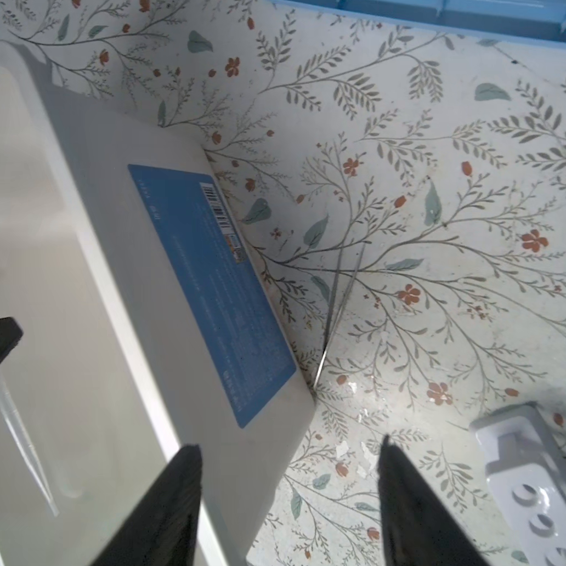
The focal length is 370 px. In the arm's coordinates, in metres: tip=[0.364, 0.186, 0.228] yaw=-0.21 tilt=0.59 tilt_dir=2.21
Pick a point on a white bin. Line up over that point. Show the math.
White bin: pixel (150, 362)
Where the gripper would land: (410, 298)
Gap right in the image ≈ -0.100 m
Gap up in the image ≈ -0.008 m
Image right, in the arm's axes = (cos(yaw), sin(yaw)) = (cos(-0.21), sin(-0.21)) = (0.978, -0.208)
Image up, in the arm's axes = (-sin(yaw), cos(yaw)) = (0.208, 0.978)
Move = gap right * image right + gap up * image up = -0.100 * (0.978, -0.208) + (-0.008) * (0.208, 0.978) = (-0.099, 0.013) m
New position = tip + move = (0.364, 0.186) + (-0.099, 0.013) = (0.265, 0.199) m
Length of the move = sqrt((-0.099)^2 + 0.013^2) = 0.100 m
Lined up before moving (within 0.02 m)? 0.100 >= 0.02, so no
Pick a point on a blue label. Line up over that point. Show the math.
Blue label: pixel (204, 247)
Where the gripper would land: (410, 298)
Gap right in the image ≈ -0.140 m
Gap up in the image ≈ 0.038 m
Image right, in the arm's axes = (cos(yaw), sin(yaw)) = (cos(-0.21), sin(-0.21)) = (0.978, -0.208)
Image up, in the arm's axes = (-sin(yaw), cos(yaw)) = (0.208, 0.978)
Move = gap right * image right + gap up * image up = -0.140 * (0.978, -0.208) + 0.038 * (0.208, 0.978) = (-0.129, 0.066) m
New position = tip + move = (0.364, 0.186) + (-0.129, 0.066) = (0.235, 0.252) m
Length of the move = sqrt((-0.129)^2 + 0.066^2) = 0.145 m
Lined up before moving (within 0.02 m)? 0.145 >= 0.02, so no
